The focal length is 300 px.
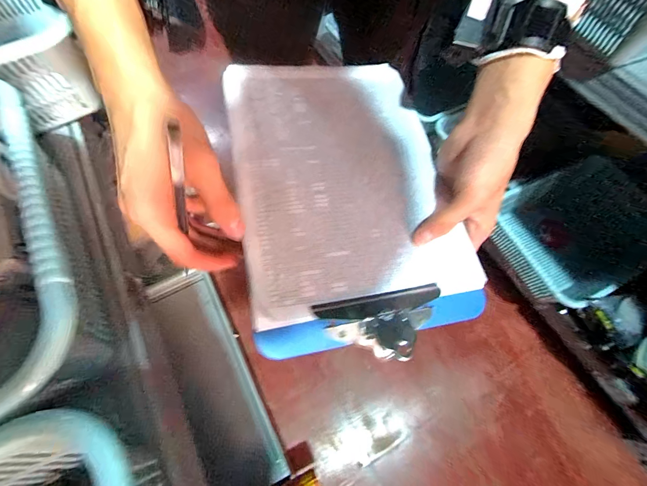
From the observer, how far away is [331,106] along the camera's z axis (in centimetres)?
34.7

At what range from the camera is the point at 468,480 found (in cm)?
72.4

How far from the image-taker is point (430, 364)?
2.909 feet

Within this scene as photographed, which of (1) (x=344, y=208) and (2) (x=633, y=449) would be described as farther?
(2) (x=633, y=449)

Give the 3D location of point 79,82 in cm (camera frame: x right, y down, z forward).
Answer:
(-30.2, -19.8, 37.4)

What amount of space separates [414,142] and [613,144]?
2.179 ft

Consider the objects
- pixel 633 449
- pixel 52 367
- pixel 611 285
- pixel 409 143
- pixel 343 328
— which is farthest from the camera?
pixel 633 449

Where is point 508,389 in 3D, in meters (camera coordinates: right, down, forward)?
(0.520, 0.411, 0.854)

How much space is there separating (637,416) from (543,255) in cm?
38.4

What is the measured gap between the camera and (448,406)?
2.726 ft

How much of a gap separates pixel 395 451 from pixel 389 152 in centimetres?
75.1

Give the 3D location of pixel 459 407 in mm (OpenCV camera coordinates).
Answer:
(377, 454, 839)

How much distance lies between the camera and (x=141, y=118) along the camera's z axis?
20.3 cm

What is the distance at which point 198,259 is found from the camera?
0.236m

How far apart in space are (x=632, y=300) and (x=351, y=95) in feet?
2.461

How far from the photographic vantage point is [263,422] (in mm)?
658

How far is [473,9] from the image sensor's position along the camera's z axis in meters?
0.253

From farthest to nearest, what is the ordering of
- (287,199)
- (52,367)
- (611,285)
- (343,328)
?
(611,285), (287,199), (343,328), (52,367)

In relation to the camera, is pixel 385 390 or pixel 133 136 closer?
pixel 133 136

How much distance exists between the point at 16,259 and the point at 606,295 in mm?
921

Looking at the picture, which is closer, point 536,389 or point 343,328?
point 343,328

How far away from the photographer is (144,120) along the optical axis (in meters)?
0.203

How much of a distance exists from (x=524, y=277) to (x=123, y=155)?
0.892 meters
